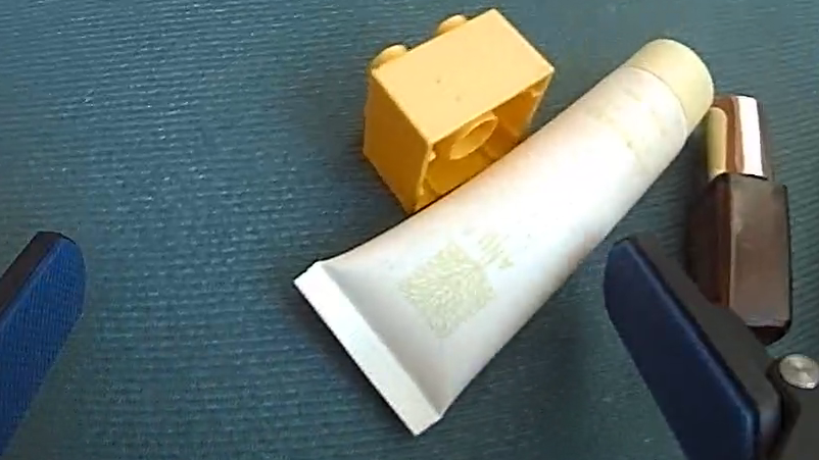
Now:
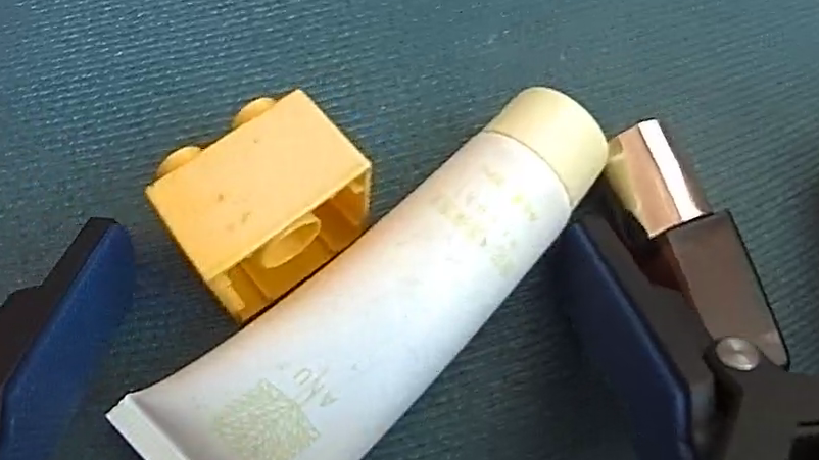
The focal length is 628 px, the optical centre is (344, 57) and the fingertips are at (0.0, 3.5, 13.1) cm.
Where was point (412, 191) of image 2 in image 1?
[570, 105]
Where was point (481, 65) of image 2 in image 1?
[600, 31]
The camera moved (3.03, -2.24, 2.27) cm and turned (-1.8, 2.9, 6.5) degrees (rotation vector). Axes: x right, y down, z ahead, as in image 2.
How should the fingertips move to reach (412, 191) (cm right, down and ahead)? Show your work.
In image 1: (570, 105)
Lens distortion: small
Without the rotation = (570, 105) rotated by (1.8, -2.9, -6.5) degrees = (537, 61)
Shift in y = 61 - 191 = -130 px
Pixels from centre = 61 - 57 = 4 px
Depth = (focal length * move down - pixels from centre * move ahead) / shift = (628 * (-2.24) - 4 * 2.27) / (-130) = (-1406.72 - 9.08) / (-130) = -1415.8 / (-130) = 10.9 cm
Right of the camera = (x - centre x) * depth / focal length = (412 - 344) * 10.9 / 628 = 1.2 cm
Down from the camera = (y - centre y) * depth / focal length = (191 - 57) * 10.9 / 628 = 2.3 cm
Offset = (right, down, depth) - fingertips = (1.2, 2.3, 10.9) - (0.0, 3.5, 13.1) = (1.2, -1.2, -2.2) cm
Would the fingertips close on that exact spot? maybe
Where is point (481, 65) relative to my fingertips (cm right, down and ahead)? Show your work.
In image 1: (600, 31)
Lens distortion: too large to triangulate
Estimated depth ~ 14.6 cm
Right of the camera = (x - centre x) * depth / focal length = (481 - 344) * 14.6 / 628 = 3.2 cm
Down from the camera = (y - centre y) * depth / focal length = (65 - 57) * 14.6 / 628 = 0.2 cm
Offset = (right, down, depth) - fingertips = (3.2, 0.2, 14.6) - (0.0, 3.5, 13.1) = (3.2, -3.3, 1.5) cm
Would the fingertips close on that exact spot? no
